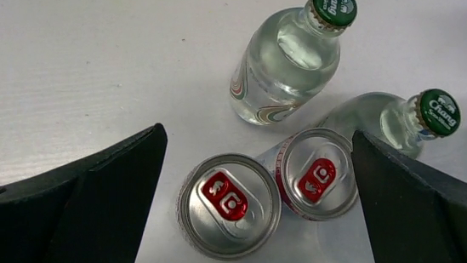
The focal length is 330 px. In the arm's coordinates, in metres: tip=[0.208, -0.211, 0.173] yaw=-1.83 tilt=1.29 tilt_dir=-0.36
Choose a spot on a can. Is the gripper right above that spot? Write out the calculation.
Can: pixel (230, 201)
Spot straight below the gripper: (240, 150)
Gap right in the image ≈ -0.004 m
Gap up in the image ≈ -0.027 m
Image right, in the arm's axes = (cos(yaw), sin(yaw)) = (cos(-1.83), sin(-1.83)) = (-0.256, -0.967)
Image up, in the arm's axes = (-sin(yaw), cos(yaw)) = (0.967, -0.256)
Move = gap right × image right + gap up × image up = -0.004 × (-0.256, -0.967) + (-0.027) × (0.967, -0.256) = (-0.025, 0.011) m
New position = tip + move = (0.208, -0.211) + (-0.025, 0.011) = (0.183, -0.200) m
Distance to move = √((-0.025)² + 0.011²) = 0.027 m
Lined up (within 0.02 m)? 0.027 ≥ 0.02, so no
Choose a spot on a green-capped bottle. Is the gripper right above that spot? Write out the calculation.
Green-capped bottle: pixel (292, 55)
Spot straight below the gripper: (240, 150)
Gap right in the image ≈ 0.032 m
Gap up in the image ≈ 0.064 m
Image right, in the arm's axes = (cos(yaw), sin(yaw)) = (cos(-1.83), sin(-1.83)) = (-0.256, -0.967)
Image up, in the arm's axes = (-sin(yaw), cos(yaw)) = (0.967, -0.256)
Move = gap right × image right + gap up × image up = 0.032 × (-0.256, -0.967) + 0.064 × (0.967, -0.256) = (0.054, -0.047) m
New position = tip + move = (0.208, -0.211) + (0.054, -0.047) = (0.262, -0.258) m
Distance to move = √(0.054² + (-0.047)²) = 0.072 m
Lined up (within 0.02 m)? 0.072 ≥ 0.02, so no
